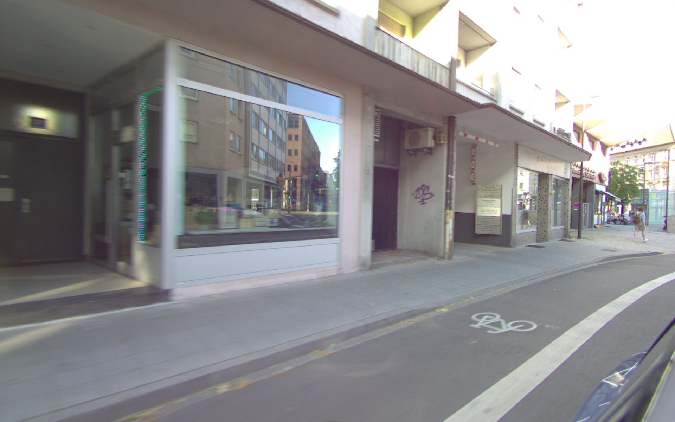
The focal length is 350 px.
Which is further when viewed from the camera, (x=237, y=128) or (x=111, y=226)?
(x=237, y=128)

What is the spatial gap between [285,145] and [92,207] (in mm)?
4498

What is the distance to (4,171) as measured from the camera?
20.1ft

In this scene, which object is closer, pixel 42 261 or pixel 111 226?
pixel 111 226

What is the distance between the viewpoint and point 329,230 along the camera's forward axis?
6736 mm

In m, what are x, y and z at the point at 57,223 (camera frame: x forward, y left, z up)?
(6.60, 5.22, -0.30)

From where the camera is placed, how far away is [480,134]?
11239 mm

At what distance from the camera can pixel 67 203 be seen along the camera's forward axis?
6.69 m

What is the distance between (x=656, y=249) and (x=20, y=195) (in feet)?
67.4

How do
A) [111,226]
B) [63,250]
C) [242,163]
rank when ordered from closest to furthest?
[111,226]
[63,250]
[242,163]

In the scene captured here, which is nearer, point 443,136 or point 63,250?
point 63,250

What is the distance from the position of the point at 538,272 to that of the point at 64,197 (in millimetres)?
10381

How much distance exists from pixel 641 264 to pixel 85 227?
1458 centimetres

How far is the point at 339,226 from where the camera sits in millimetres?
6817

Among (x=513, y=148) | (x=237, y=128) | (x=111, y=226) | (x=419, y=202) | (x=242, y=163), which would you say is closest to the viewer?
(x=111, y=226)

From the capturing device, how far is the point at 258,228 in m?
5.98

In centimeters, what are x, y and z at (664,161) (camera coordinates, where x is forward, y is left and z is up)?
(7268, -6915, 908)

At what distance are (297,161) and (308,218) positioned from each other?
2.04m

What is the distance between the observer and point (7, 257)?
6132mm

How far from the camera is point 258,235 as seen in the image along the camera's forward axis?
5.64 m

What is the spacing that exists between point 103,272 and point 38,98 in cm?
489

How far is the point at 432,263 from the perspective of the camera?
8423 millimetres

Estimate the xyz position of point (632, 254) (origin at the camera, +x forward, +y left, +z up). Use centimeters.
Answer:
(1282, -1100, -169)
